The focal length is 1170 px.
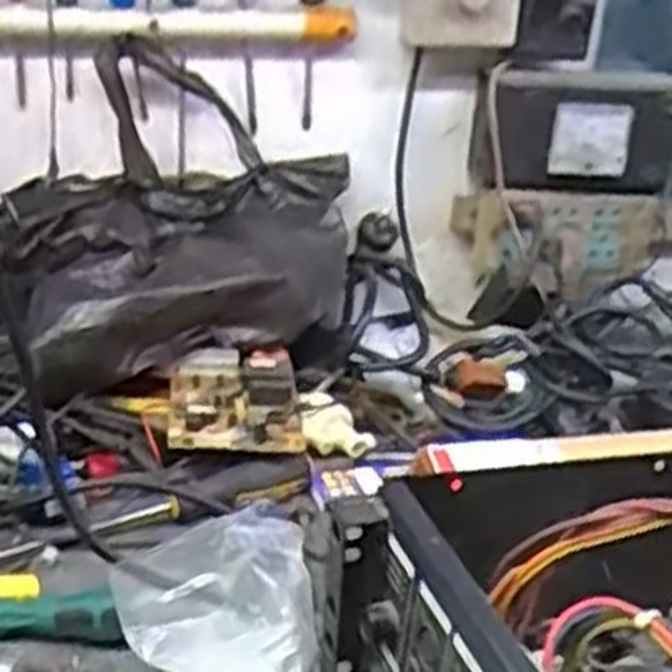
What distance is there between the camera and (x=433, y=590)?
52.0 cm

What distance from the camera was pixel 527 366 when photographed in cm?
95.0

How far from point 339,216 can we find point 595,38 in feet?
0.859

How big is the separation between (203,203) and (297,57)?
0.142m

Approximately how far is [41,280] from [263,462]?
0.692 ft

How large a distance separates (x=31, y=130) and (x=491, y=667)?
2.035ft

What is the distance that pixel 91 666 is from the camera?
65.7 centimetres

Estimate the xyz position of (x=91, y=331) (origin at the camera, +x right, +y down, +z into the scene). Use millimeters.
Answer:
(-175, -3, 833)

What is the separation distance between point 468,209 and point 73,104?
35.7 cm

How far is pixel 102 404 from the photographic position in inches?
33.48

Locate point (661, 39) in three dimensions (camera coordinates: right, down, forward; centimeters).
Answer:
(28.6, -26.0, 105.8)

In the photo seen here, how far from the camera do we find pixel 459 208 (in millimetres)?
1062

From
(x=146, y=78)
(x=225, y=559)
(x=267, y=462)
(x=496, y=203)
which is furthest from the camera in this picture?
(x=496, y=203)

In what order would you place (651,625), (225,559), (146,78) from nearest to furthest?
(651,625) < (225,559) < (146,78)

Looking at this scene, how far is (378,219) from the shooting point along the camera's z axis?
104.0 cm

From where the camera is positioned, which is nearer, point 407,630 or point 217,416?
point 407,630

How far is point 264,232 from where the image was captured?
988 millimetres

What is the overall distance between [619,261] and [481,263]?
12.6cm

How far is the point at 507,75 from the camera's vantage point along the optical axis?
0.971m

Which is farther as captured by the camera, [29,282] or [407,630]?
[29,282]

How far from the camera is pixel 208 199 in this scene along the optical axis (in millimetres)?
972

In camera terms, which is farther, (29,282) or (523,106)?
(523,106)

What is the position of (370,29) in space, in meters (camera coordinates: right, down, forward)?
(0.027, -0.249, 0.971)
